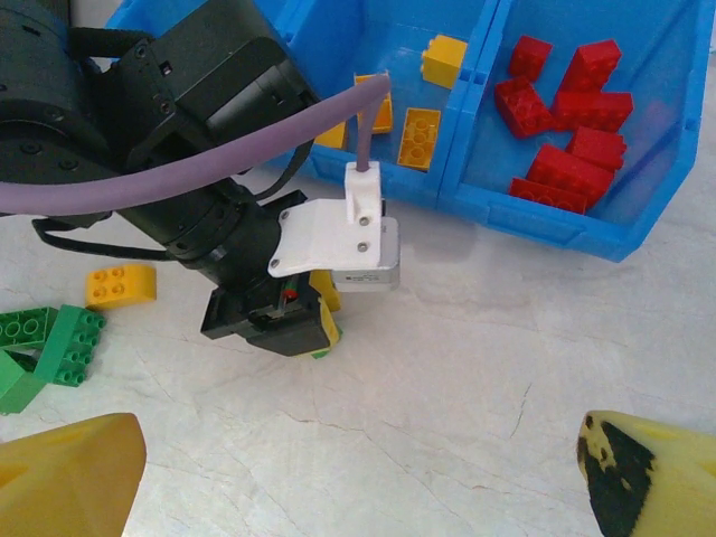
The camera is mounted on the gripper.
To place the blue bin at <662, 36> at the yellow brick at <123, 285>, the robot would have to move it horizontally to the left in the image.
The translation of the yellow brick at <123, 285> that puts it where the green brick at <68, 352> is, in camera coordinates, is 3.2 cm to the left, 5.4 cm down and 2.6 cm back.
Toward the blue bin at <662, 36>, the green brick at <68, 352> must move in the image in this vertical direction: up.
